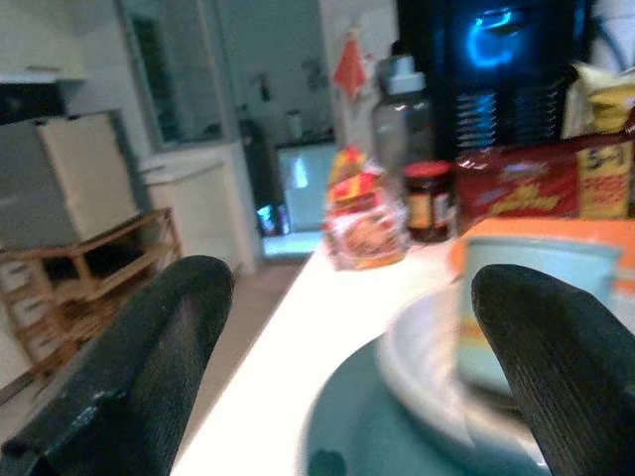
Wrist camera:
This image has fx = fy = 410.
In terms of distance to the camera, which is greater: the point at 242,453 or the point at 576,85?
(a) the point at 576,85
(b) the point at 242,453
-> a
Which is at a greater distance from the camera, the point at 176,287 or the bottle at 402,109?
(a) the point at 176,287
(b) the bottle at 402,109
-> b
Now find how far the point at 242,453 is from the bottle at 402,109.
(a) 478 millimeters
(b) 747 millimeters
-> a
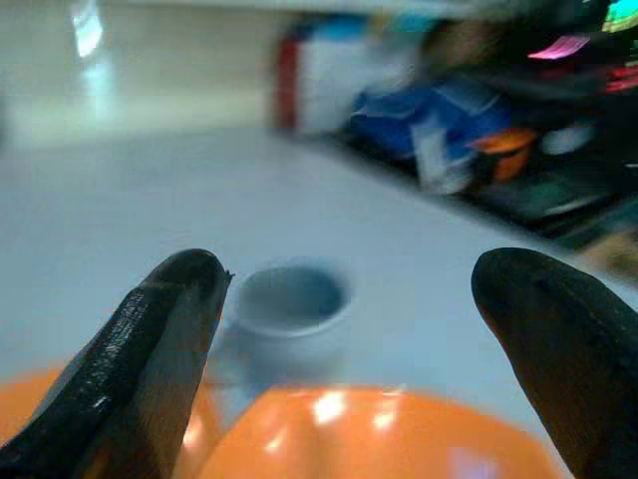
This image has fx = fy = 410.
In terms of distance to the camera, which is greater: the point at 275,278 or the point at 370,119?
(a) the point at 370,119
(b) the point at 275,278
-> a
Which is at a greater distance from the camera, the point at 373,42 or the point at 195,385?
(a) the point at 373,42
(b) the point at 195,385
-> a
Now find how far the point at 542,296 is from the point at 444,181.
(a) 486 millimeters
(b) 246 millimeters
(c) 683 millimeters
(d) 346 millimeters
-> c
